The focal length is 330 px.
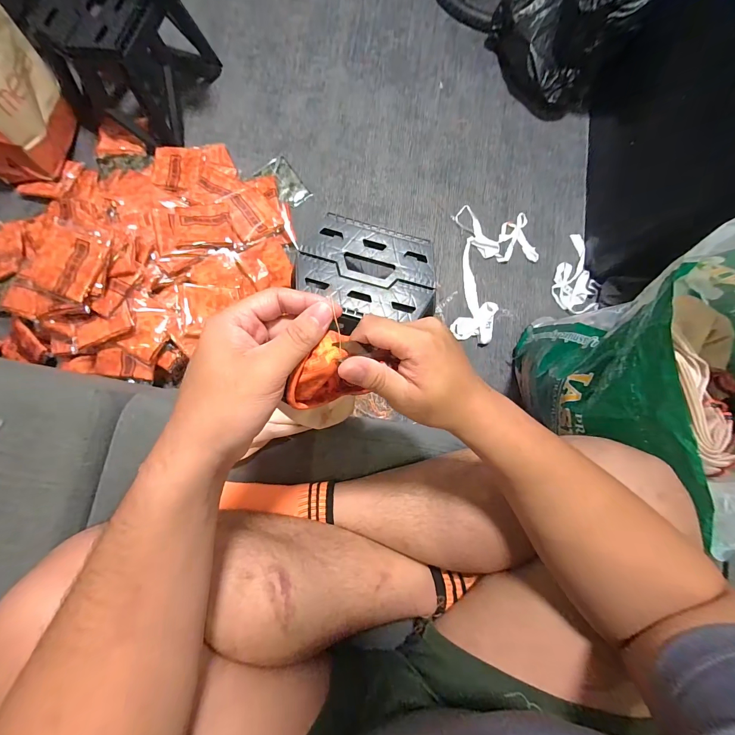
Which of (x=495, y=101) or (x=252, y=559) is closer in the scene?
(x=252, y=559)

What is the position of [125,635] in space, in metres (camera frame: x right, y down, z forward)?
(-0.132, 0.146, 0.180)

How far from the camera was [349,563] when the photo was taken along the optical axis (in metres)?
0.356

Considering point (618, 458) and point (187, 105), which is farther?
point (187, 105)

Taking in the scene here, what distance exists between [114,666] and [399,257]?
648 millimetres

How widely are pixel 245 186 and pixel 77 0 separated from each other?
460 mm

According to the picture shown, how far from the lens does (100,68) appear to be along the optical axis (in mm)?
813

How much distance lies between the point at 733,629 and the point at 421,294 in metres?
0.561

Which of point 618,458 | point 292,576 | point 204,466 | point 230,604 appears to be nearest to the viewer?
point 204,466

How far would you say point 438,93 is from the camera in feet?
3.230

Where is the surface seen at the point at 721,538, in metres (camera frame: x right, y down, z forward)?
(0.363, 0.176, 0.340)

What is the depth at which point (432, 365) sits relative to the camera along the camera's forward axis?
0.239 m

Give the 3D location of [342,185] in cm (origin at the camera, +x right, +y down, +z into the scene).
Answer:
(-7.0, -50.5, 92.1)

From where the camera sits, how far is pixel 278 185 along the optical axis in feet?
2.911

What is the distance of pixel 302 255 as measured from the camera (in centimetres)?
65.2

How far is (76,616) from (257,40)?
4.446 feet

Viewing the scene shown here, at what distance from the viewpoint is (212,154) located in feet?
2.938

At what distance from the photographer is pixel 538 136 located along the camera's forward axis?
3.192ft

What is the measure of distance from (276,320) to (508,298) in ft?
2.725

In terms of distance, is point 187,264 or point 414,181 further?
point 414,181

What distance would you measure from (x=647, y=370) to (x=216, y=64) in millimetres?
1253

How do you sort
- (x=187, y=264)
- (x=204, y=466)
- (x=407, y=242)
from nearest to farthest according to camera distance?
(x=204, y=466)
(x=407, y=242)
(x=187, y=264)

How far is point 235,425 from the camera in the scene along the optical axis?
19.3 centimetres
